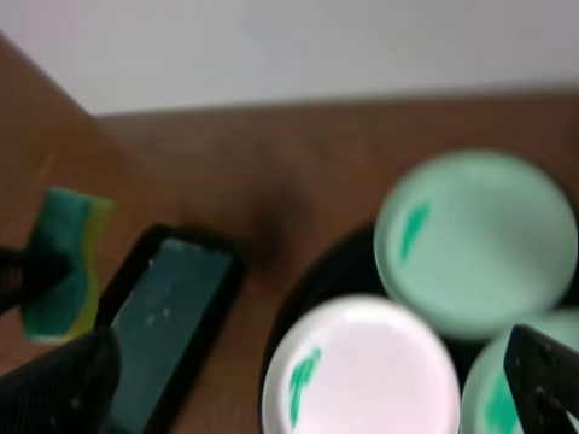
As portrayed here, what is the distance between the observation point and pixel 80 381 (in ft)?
0.269

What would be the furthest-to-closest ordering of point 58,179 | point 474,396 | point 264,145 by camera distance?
point 58,179
point 264,145
point 474,396

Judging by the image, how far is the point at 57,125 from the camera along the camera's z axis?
0.971m

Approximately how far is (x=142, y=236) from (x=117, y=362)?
1.697ft

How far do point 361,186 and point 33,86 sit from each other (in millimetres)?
842

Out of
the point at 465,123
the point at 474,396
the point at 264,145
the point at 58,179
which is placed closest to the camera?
the point at 474,396

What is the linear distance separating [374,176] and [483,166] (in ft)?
0.460

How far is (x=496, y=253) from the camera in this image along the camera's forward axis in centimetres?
35.7

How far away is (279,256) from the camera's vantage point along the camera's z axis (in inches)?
19.71

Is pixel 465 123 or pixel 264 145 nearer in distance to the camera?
pixel 465 123

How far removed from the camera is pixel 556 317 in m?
0.302

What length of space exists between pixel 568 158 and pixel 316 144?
313 mm

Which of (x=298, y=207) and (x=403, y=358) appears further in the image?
(x=298, y=207)

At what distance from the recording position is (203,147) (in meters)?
0.702

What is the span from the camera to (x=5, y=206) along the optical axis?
2.968 ft

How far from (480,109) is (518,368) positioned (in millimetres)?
460

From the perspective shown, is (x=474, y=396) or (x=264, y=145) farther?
(x=264, y=145)

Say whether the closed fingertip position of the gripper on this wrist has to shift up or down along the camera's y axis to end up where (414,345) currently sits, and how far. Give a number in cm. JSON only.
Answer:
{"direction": "down", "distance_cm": 8.5}

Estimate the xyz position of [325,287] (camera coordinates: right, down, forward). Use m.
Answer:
(0.041, 0.080, 0.442)

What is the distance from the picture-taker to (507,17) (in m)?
0.415

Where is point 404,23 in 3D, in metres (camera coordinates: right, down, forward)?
(0.140, -0.236, 0.467)

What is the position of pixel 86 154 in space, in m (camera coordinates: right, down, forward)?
(-0.457, -0.140, 0.898)

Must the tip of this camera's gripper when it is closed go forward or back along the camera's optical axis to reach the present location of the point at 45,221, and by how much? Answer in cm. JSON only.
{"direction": "forward", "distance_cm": 20.7}

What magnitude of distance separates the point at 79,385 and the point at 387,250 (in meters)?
0.357

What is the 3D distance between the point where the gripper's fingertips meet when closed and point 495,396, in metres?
0.289

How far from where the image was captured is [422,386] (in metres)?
0.340

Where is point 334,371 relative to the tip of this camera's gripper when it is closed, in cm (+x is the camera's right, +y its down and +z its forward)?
(4.1, 12.0, 29.4)
